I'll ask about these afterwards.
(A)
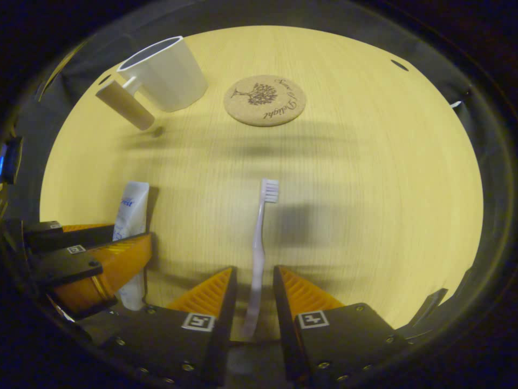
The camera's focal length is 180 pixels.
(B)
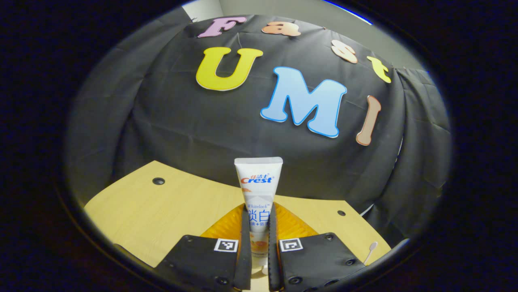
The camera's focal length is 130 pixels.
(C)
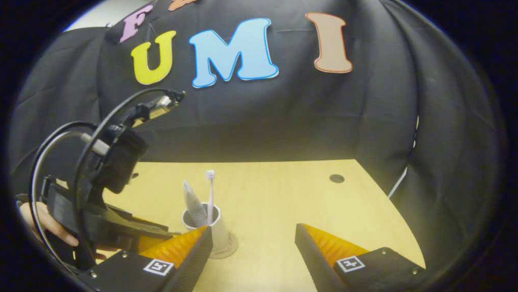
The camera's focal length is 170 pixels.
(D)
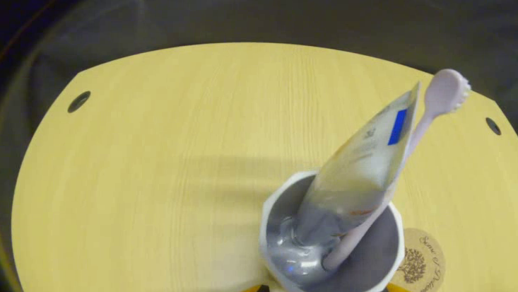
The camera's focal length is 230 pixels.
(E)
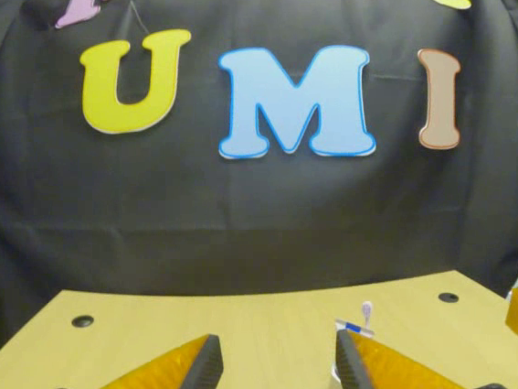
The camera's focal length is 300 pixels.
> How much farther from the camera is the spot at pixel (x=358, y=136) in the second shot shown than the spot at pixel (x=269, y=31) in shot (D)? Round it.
13 cm
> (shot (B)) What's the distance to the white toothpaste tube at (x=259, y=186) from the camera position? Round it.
9 cm
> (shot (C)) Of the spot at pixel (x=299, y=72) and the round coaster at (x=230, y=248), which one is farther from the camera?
the spot at pixel (x=299, y=72)
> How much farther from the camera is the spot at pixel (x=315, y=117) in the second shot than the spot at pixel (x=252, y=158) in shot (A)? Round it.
36 cm
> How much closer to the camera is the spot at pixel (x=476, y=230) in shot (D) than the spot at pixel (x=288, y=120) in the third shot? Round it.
39 cm
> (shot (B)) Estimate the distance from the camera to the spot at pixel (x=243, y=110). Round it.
51 cm
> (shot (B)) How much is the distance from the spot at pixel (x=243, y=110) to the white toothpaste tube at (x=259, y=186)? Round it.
48 cm
